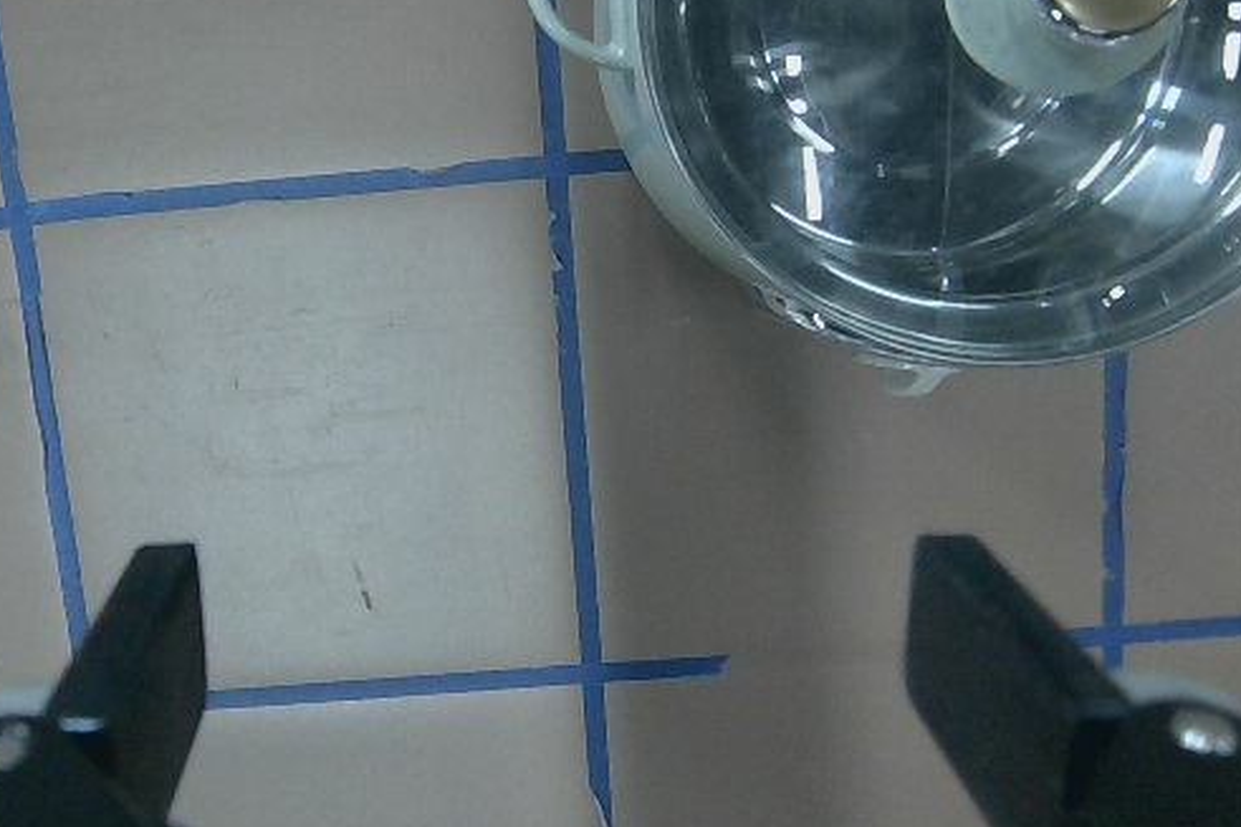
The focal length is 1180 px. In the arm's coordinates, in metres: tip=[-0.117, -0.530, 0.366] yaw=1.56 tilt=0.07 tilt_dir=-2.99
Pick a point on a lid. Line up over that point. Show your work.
Lid: at (1050, 72)
Where the gripper would land: (523, 257)
Offset right in the picture ≈ 0.146 m
Offset up in the picture ≈ 0.072 m
Picture right, in the arm's axes = (cos(yaw), sin(yaw)) = (cos(1.56), sin(1.56)) = (0.011, 1.000)
Picture up, in the arm's axes = (-sin(yaw), cos(yaw)) = (-1.000, 0.011)
Move = offset right * picture right + offset up * picture up = 0.146 * (0.011, 1.000) + 0.072 * (-1.000, 0.011) = (-0.070, 0.147) m
New position = tip + move = (-0.117, -0.530) + (-0.070, 0.147) = (-0.187, -0.383) m
Distance to move = sqrt((-0.070)^2 + 0.147^2) = 0.163 m
Already lined up (within 0.02 m)? 0.163 >= 0.02, so no
